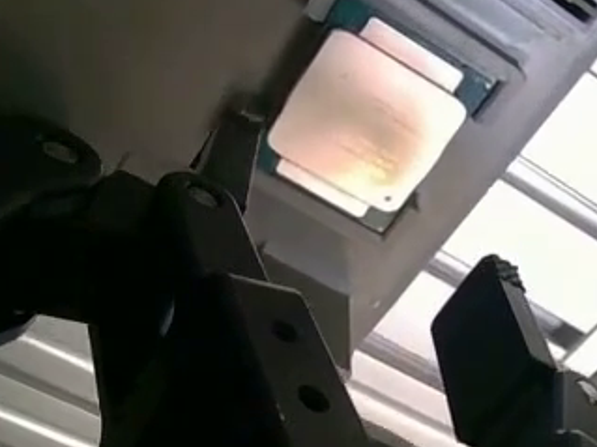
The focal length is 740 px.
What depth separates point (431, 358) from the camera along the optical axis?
0.852 ft

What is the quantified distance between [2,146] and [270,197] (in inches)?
4.82

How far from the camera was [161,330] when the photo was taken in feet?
0.336

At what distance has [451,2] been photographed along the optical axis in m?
0.190

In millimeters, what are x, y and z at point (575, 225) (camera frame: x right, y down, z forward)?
(88, 1, 231)

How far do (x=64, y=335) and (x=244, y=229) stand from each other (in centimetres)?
17.2

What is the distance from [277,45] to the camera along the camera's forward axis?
198 millimetres

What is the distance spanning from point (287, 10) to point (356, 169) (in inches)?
1.77

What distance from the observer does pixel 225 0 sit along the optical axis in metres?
0.193

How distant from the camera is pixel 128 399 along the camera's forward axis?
9.6 cm

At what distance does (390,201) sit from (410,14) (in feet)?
0.165

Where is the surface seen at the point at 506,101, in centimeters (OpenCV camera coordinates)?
(5.5, -3.2, 19.2)

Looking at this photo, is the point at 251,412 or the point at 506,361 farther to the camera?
the point at 506,361

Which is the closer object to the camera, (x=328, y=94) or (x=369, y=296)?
(x=328, y=94)

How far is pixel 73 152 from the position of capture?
0.356 feet

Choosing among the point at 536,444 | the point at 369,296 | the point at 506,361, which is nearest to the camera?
the point at 536,444

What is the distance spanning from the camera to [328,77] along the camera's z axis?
0.613ft

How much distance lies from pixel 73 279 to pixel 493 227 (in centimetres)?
15.9

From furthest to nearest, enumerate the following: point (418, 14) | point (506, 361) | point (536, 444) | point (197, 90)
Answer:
point (197, 90), point (418, 14), point (506, 361), point (536, 444)

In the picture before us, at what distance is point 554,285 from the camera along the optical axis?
242 mm

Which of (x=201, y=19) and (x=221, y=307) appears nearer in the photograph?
(x=221, y=307)

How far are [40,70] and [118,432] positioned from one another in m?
0.137

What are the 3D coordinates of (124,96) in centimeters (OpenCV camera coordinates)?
(-4.7, -3.5, 20.6)
